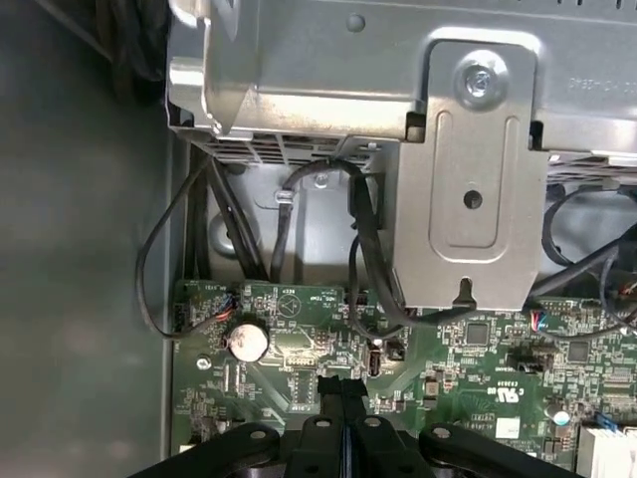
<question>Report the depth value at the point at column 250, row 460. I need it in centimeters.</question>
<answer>About 9.8 cm.</answer>
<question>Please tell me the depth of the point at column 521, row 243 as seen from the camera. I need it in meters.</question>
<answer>About 0.128 m.</answer>
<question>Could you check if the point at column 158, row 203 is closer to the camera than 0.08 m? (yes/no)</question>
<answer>No.</answer>
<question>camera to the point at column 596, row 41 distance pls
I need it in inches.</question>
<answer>About 4.9 in.</answer>
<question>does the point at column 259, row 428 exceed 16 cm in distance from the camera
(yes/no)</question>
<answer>No.</answer>
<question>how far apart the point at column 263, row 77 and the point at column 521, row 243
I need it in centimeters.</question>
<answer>About 9.9 cm.</answer>
